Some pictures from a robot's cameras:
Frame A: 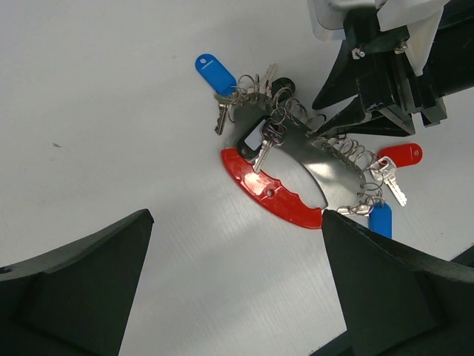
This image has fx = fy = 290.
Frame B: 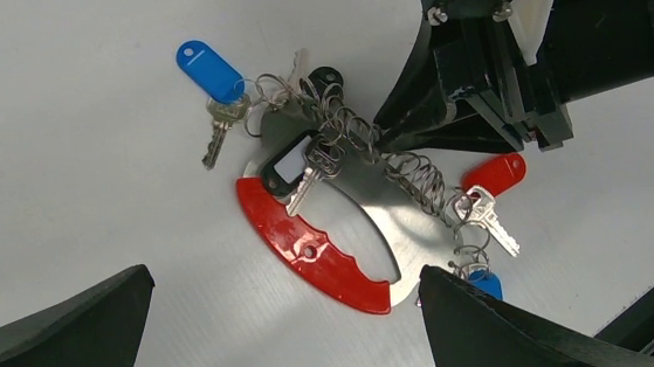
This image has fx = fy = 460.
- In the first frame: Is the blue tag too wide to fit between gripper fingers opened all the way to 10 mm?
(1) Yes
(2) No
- 1
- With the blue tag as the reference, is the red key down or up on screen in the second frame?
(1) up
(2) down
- 2
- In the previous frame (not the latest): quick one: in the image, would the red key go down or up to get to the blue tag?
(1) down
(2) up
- 2
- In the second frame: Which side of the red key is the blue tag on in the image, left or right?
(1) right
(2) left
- 2
